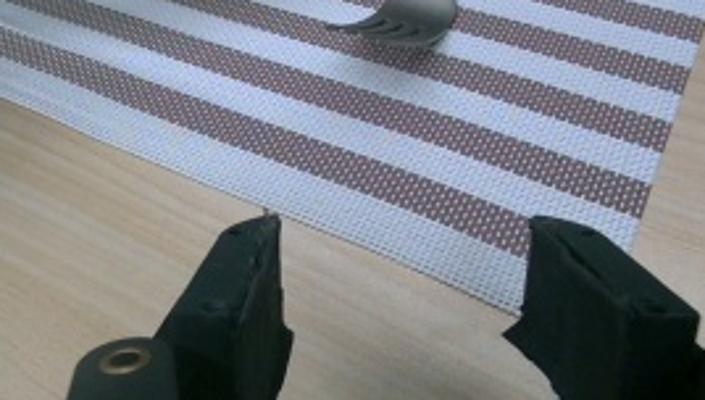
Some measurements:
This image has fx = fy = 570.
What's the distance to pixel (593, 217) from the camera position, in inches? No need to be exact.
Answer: 6
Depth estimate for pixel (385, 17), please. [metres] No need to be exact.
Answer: 0.18
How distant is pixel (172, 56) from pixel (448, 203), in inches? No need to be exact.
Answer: 4
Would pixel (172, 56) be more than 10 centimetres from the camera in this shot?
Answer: Yes.
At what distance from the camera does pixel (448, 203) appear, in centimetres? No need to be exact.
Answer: 15
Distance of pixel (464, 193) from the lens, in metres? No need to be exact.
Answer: 0.15
